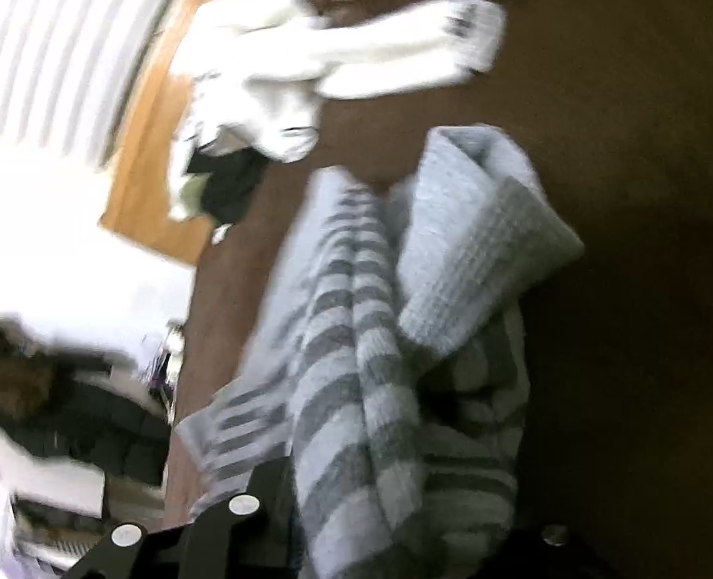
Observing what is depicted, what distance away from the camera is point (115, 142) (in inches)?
46.70

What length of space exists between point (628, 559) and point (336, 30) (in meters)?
0.48

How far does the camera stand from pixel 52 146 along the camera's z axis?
1.09m

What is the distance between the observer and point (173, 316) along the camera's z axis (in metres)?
1.77

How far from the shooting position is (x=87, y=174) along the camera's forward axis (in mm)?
1229

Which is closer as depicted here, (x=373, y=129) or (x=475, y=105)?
(x=475, y=105)

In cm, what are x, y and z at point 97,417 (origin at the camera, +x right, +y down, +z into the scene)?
(-122.4, 57.5, 143.5)

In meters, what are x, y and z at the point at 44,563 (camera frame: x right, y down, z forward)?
(-1.534, 1.298, 1.025)

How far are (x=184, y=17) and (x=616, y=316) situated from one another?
4.501ft

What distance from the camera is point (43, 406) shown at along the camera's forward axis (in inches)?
49.28

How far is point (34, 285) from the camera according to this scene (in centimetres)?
144.6

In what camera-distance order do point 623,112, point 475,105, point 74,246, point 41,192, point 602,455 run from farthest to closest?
point 74,246 > point 41,192 > point 475,105 > point 623,112 > point 602,455

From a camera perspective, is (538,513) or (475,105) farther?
(475,105)

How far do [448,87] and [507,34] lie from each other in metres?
0.07

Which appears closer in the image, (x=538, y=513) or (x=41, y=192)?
(x=538, y=513)

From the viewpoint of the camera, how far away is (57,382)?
4.631ft

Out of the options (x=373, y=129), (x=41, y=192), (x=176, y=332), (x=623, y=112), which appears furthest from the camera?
(x=176, y=332)

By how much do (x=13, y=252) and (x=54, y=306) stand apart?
1.277ft

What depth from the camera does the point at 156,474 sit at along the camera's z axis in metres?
1.43

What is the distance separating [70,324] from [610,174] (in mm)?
2242

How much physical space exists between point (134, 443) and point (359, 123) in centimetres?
169.6

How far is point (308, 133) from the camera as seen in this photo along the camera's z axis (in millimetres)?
574

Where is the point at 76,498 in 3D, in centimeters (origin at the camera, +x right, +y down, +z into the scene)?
(-128.9, 92.5, 121.6)
